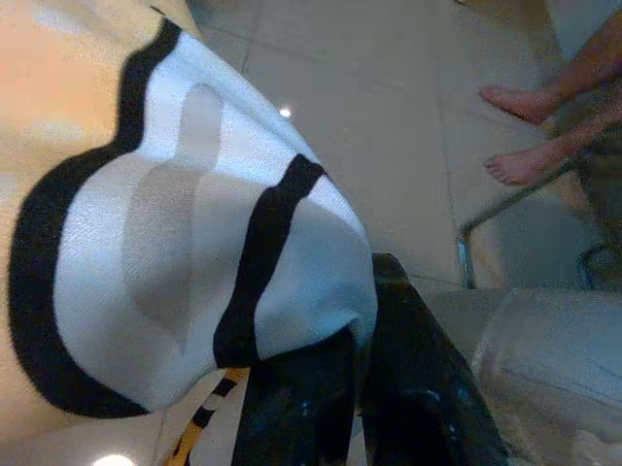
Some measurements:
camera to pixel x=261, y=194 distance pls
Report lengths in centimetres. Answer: 6.1 cm
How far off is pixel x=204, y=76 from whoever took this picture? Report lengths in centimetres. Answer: 6.6 cm
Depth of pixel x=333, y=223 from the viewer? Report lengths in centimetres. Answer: 6.4 cm
